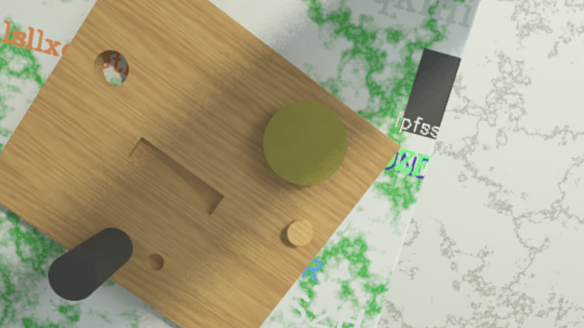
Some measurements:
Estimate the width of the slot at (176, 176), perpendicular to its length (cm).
about 1.6 cm
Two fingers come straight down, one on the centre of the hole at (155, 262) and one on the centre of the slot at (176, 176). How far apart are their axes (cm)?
about 6.0 cm
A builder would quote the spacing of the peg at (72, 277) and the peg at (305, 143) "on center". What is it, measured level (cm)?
about 14.4 cm
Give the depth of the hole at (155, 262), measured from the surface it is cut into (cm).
about 0.4 cm
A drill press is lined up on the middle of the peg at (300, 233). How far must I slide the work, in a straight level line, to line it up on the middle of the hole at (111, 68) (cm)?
about 15.6 cm
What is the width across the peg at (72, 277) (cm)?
about 2.7 cm
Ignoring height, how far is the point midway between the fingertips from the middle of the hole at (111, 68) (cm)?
about 15.0 cm
